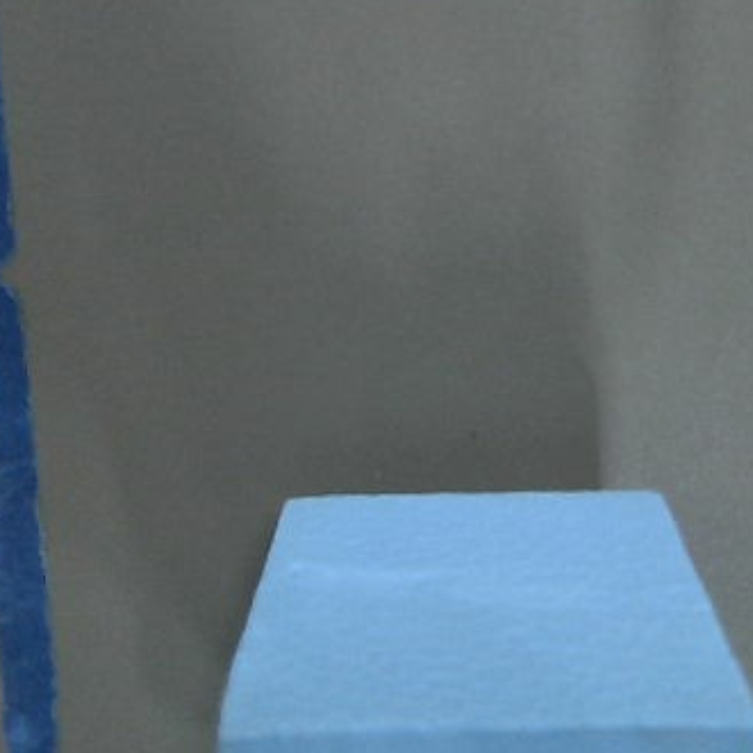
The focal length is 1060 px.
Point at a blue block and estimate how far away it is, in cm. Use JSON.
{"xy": [531, 633], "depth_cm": 12.9}
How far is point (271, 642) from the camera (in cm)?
12.8
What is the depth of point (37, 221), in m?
0.18
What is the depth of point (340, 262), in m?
0.18
